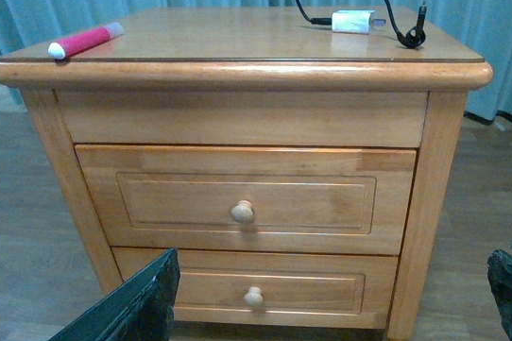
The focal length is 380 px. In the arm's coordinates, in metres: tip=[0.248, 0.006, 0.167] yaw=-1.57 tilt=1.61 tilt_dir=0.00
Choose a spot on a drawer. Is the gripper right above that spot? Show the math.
Drawer: pixel (326, 200)
Spot straight below the gripper: below the image
Gap right in the image ≈ 0.021 m
Gap up in the image ≈ 0.284 m
Image right, in the arm's axes = (cos(yaw), sin(yaw)) = (cos(-1.57), sin(-1.57)) = (0.001, -1.000)
Image up, in the arm's axes = (-sin(yaw), cos(yaw)) = (1.000, 0.001)
Move = gap right × image right + gap up × image up = 0.021 × (0.001, -1.000) + 0.284 × (1.000, 0.001) = (0.284, -0.021) m
Target = tip + move = (0.248, 0.006) + (0.284, -0.021) = (0.532, -0.015) m
Length of the move = √(0.284² + (-0.021)²) = 0.285 m
Lined up (within 0.02 m)? 0.285 ≥ 0.02, so no
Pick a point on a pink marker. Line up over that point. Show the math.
Pink marker: pixel (65, 47)
Spot straight below the gripper: below the image
Gap right in the image ≈ -0.231 m
Gap up in the image ≈ 0.298 m
Image right, in the arm's axes = (cos(yaw), sin(yaw)) = (cos(-1.57), sin(-1.57)) = (0.001, -1.000)
Image up, in the arm's axes = (-sin(yaw), cos(yaw)) = (1.000, 0.001)
Move = gap right × image right + gap up × image up = -0.231 × (0.001, -1.000) + 0.298 × (1.000, 0.001) = (0.298, 0.231) m
Target = tip + move = (0.248, 0.006) + (0.298, 0.231) = (0.546, 0.237) m
Length of the move = √(0.298² + 0.231²) = 0.377 m
Lined up to begin with (within 0.02 m)? 0.377 ≥ 0.02, so no
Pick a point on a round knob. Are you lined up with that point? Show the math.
Round knob: pixel (242, 213)
Spot straight below the gripper: below the image
Gap right in the image ≈ -0.073 m
Gap up in the image ≈ 0.270 m
Image right, in the arm's axes = (cos(yaw), sin(yaw)) = (cos(-1.57), sin(-1.57)) = (0.001, -1.000)
Image up, in the arm's axes = (-sin(yaw), cos(yaw)) = (1.000, 0.001)
Move = gap right × image right + gap up × image up = -0.073 × (0.001, -1.000) + 0.270 × (1.000, 0.001) = (0.270, 0.073) m
Target = tip + move = (0.248, 0.006) + (0.270, 0.073) = (0.518, 0.079) m
Length of the move = √(0.270² + 0.073²) = 0.280 m
Lined up (within 0.02 m)? 0.280 ≥ 0.02, so no
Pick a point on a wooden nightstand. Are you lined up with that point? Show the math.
Wooden nightstand: pixel (273, 146)
Spot straight below the gripper: below the image
Gap right in the image ≈ -0.035 m
Gap up in the image ≈ 0.288 m
Image right, in the arm's axes = (cos(yaw), sin(yaw)) = (cos(-1.57), sin(-1.57)) = (0.001, -1.000)
Image up, in the arm's axes = (-sin(yaw), cos(yaw)) = (1.000, 0.001)
Move = gap right × image right + gap up × image up = -0.035 × (0.001, -1.000) + 0.288 × (1.000, 0.001) = (0.288, 0.035) m
Target = tip + move = (0.248, 0.006) + (0.288, 0.035) = (0.536, 0.041) m
Length of the move = √(0.288² + 0.035²) = 0.290 m
Lined up (within 0.02 m)? 0.290 ≥ 0.02, so no
